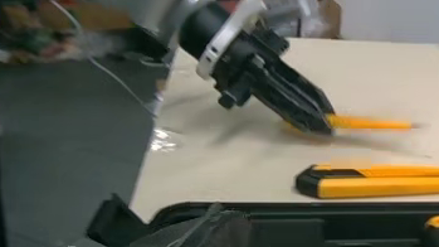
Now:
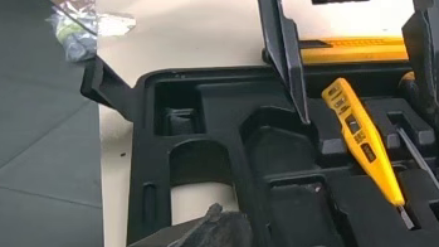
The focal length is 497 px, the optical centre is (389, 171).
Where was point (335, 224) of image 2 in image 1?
out of view
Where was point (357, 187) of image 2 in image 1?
out of view
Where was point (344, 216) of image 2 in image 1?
out of view
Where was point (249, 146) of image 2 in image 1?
out of view
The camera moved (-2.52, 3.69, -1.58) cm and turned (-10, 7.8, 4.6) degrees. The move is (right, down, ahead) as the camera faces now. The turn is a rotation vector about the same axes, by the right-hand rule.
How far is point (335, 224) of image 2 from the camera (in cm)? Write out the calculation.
Match in image 1: out of view, so can't triangulate
Depth ≈ 21.8 cm
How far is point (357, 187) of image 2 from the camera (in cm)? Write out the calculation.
Match in image 1: out of view, so can't triangulate
Depth ≈ 23.0 cm
